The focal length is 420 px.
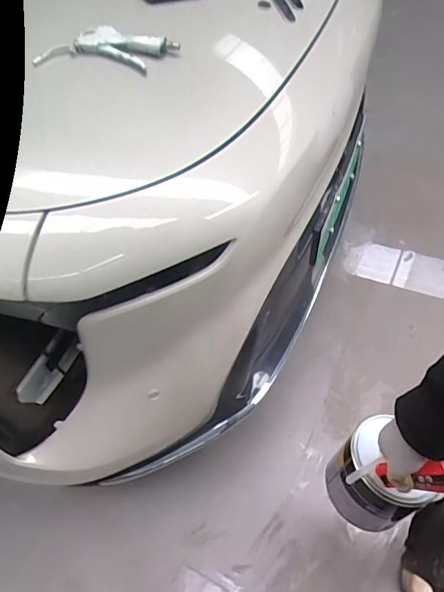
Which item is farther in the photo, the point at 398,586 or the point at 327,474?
the point at 398,586

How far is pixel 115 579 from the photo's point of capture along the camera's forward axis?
1.117 metres

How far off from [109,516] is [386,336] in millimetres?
1000

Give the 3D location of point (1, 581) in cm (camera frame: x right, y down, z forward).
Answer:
(-57.4, 74.3, 109.8)

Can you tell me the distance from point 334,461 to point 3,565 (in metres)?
0.933

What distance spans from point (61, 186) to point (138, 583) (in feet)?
3.324

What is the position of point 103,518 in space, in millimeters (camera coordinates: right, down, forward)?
(-327, 612, 1162)

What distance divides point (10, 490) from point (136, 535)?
37.1cm

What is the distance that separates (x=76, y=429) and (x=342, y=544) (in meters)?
0.769

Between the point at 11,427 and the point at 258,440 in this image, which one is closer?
the point at 11,427

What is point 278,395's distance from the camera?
1.339 meters

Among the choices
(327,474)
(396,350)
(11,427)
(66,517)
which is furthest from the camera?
(396,350)

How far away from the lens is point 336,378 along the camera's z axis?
1.332 meters

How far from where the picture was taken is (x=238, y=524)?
116.9 centimetres

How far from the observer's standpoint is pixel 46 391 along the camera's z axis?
3.258 feet

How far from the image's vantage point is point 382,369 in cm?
131.6

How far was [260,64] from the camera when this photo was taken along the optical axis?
147.6 centimetres

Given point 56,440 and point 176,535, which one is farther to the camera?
point 176,535

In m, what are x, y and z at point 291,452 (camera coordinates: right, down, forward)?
(0.208, 0.466, 1.255)

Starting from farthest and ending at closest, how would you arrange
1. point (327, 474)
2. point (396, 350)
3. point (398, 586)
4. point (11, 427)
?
point (396, 350), point (398, 586), point (11, 427), point (327, 474)

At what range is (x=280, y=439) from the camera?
128.2 centimetres

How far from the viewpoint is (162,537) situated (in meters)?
1.155

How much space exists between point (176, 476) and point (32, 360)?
0.547 metres
